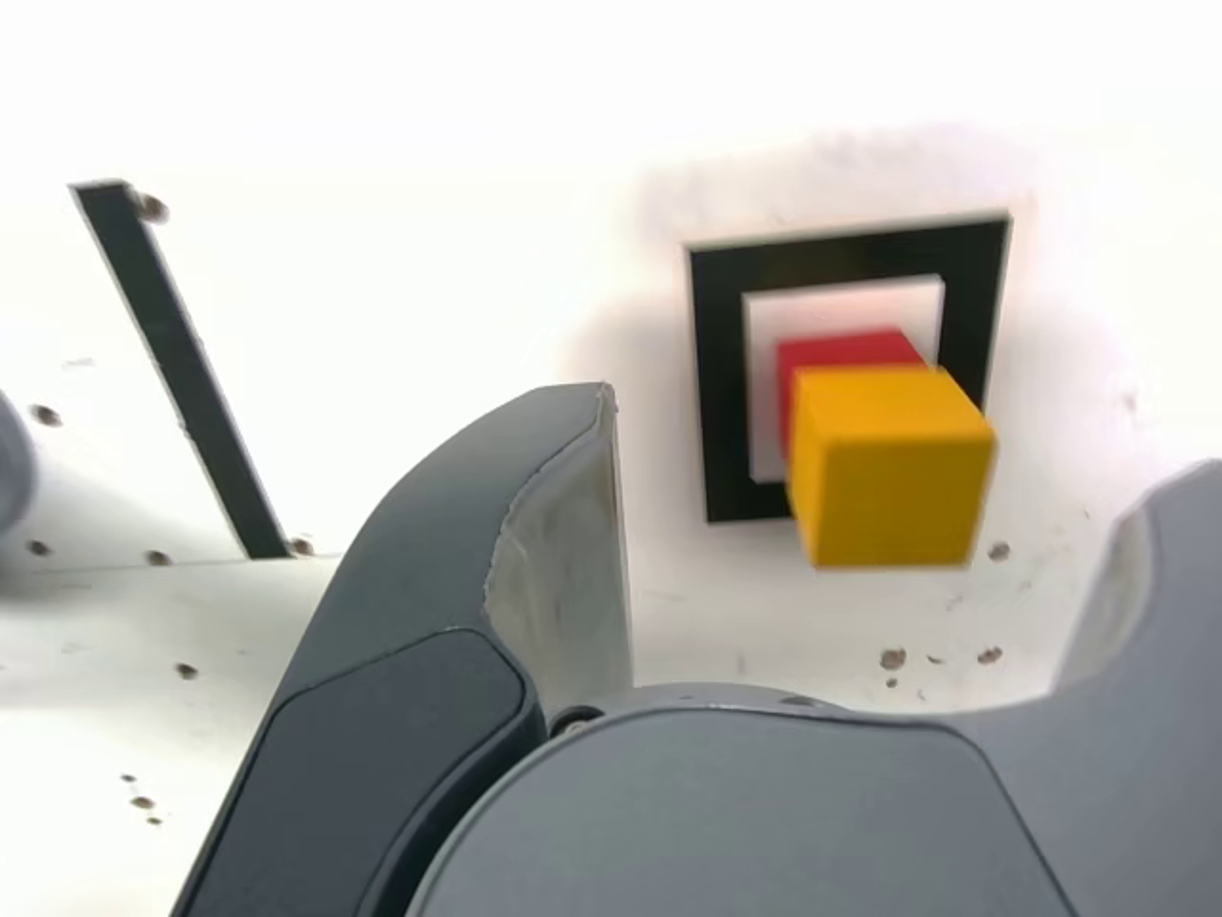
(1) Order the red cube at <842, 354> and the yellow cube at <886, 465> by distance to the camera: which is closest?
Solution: The yellow cube
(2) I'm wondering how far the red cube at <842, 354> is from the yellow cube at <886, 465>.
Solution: 6.3 cm
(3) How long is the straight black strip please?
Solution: 14.8 cm
